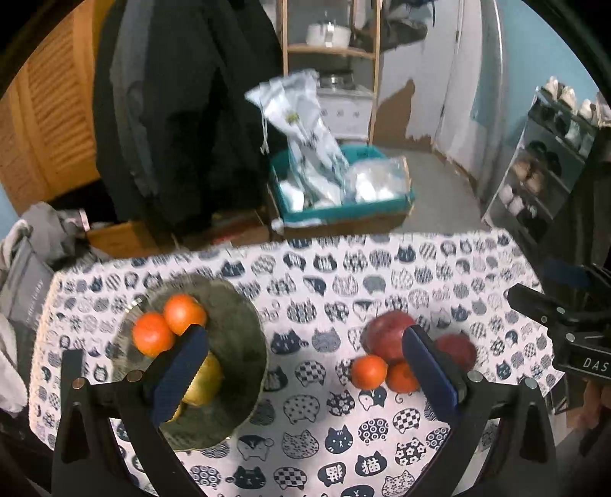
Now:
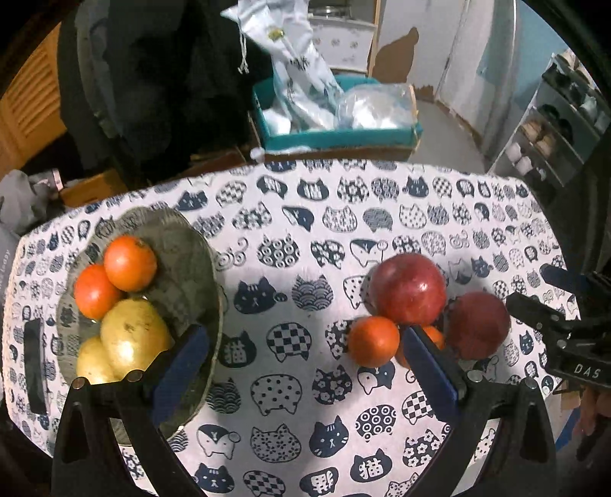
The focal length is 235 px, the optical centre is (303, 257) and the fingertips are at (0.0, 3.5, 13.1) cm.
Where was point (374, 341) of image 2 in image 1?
[369, 371]
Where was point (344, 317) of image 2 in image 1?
[348, 357]
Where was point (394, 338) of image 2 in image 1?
[383, 369]
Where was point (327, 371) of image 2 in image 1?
[336, 393]
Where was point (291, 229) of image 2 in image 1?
[310, 295]
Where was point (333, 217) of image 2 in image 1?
[340, 284]
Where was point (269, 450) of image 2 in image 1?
[295, 449]
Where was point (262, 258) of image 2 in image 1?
[290, 316]
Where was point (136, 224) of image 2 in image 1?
[183, 283]
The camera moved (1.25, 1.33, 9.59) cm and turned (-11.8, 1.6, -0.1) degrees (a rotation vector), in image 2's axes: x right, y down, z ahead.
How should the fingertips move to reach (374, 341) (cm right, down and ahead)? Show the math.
Same point in image 1: (369, 371)
Lens distortion: too large to triangulate
Depth ≈ 17.0 cm
Right of the camera ≈ 5.5 cm
Down from the camera ≈ 6.5 cm
Offset = (right, down, depth) - fingertips = (5.5, 6.5, 17.0) - (0.0, 3.5, 13.1) = (5.5, 3.0, 3.9) cm
Between the fingers? no
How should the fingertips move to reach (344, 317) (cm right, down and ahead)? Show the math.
Same point in image 1: (348, 357)
Lens distortion: too large to triangulate
Depth ≈ 21.5 cm
Right of the camera ≈ 3.9 cm
Down from the camera ≈ 5.7 cm
Offset = (right, down, depth) - fingertips = (3.9, 5.7, 21.5) - (0.0, 3.5, 13.1) = (3.9, 2.2, 8.4) cm
Between the fingers? no
